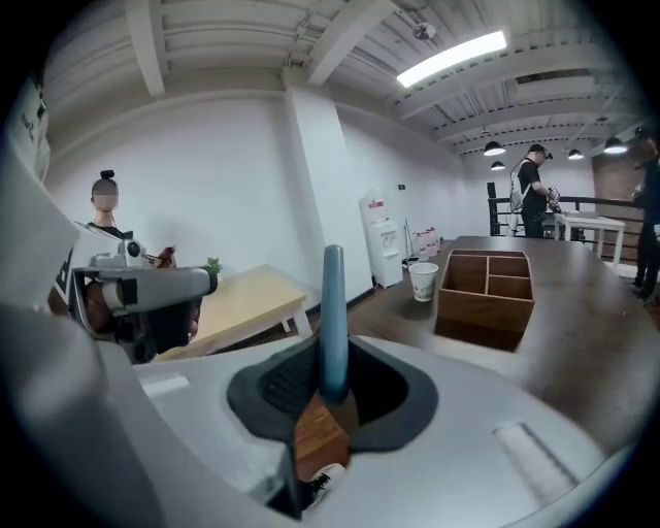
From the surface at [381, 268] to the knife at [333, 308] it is one hundred eighty-five centimetres.
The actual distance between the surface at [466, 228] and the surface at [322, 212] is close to four hundred ninety-five centimetres.
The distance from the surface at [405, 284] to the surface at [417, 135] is three hundred forty-four centimetres.
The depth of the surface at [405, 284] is forty-eight centimetres.
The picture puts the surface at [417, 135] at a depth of two hundred thirty-four centimetres.
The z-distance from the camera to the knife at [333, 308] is ten centimetres.
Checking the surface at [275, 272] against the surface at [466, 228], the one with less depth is the surface at [275, 272].
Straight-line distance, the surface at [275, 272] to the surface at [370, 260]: one hundred thirty-one centimetres.
